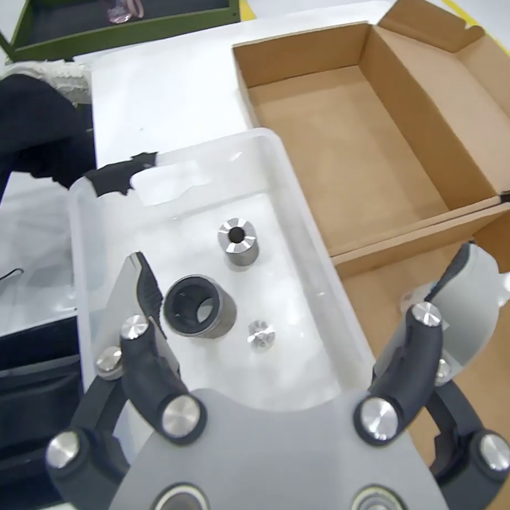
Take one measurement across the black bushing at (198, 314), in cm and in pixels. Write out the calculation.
Actual size ≈ 5.0 cm
Edge pixels: (197, 337), (202, 276)
Size in pixels = √((202 − 197)² + (337 − 276)²) = 61 px
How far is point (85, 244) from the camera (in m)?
0.215
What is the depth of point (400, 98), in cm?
36.0
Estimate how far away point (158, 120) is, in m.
0.387
